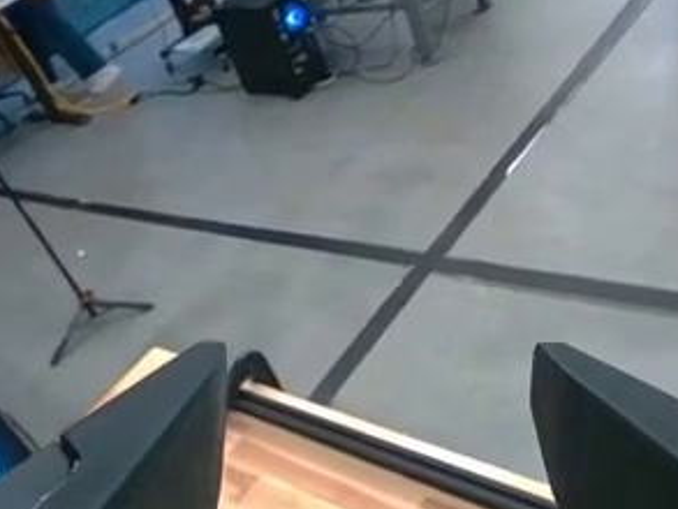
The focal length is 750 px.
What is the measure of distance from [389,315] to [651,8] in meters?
2.080

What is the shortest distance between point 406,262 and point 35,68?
134.27 inches

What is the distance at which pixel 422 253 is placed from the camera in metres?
2.510

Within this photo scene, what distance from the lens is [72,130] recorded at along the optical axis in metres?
4.723

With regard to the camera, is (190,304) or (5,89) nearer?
(190,304)

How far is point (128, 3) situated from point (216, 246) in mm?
3471

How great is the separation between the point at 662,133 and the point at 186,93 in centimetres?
287.3

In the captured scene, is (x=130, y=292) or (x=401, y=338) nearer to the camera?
(x=401, y=338)

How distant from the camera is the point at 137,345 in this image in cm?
264.3

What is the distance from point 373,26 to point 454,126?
4.160 ft

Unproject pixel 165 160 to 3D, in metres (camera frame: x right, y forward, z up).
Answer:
(-0.889, 3.860, 0.480)

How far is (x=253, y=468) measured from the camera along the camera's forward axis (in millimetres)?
788

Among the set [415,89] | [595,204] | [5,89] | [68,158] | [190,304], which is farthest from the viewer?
[5,89]

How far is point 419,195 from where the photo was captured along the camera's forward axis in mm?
2798

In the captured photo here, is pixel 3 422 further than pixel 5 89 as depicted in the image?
No

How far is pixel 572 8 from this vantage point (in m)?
3.656

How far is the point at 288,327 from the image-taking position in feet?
8.005

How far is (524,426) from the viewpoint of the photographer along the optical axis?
1829 millimetres

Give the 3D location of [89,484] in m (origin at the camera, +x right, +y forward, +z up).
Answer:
(-0.022, 0.066, -0.020)

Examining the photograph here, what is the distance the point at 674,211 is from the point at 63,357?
213.3 cm

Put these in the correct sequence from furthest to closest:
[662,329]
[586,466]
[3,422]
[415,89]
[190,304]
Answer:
1. [415,89]
2. [190,304]
3. [3,422]
4. [662,329]
5. [586,466]

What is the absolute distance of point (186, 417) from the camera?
0.272 ft

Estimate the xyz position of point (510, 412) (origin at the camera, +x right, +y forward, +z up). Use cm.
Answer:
(42.3, 187.4, -39.2)
